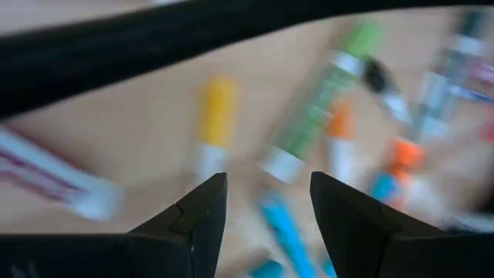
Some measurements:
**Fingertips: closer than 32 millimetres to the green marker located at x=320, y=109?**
no

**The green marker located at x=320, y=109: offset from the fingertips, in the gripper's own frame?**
Using the gripper's own axes, the move from the fingertips to the green marker located at x=320, y=109 is 36 millimetres to the right, 20 millimetres up and 61 millimetres forward.

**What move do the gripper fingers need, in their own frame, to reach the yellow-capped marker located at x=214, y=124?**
Estimate: 29 millimetres to the left, 17 millimetres up and 37 millimetres forward.

